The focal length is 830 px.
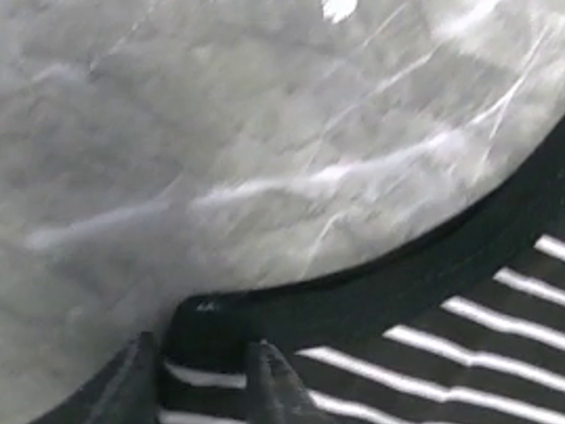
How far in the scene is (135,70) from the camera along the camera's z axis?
134 millimetres

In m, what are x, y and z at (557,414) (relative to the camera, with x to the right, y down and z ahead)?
(0.066, 0.049, 0.199)

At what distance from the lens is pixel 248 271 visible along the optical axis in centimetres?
15.3

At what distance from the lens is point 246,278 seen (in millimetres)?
153

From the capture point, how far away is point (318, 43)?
5.70 inches

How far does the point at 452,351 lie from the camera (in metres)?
0.179

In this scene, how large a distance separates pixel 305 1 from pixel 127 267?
0.180 feet

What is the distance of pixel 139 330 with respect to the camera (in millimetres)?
148

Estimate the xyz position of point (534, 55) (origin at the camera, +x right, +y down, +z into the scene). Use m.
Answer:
(0.048, -0.030, 0.163)

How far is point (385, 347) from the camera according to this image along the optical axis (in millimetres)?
171

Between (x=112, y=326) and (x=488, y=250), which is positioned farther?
(x=488, y=250)

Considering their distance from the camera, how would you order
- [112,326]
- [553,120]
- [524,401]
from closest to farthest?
1. [112,326]
2. [553,120]
3. [524,401]

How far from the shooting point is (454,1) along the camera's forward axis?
153mm

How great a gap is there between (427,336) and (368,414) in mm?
21

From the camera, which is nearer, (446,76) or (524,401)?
(446,76)

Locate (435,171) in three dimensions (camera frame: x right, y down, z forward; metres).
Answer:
(0.030, -0.008, 0.162)

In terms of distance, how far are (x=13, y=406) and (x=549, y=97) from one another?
11.9 cm

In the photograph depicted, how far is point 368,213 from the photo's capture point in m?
0.159

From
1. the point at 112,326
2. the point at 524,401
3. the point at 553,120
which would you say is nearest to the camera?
the point at 112,326

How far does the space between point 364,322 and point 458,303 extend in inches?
0.87

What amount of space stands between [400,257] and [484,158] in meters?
0.026
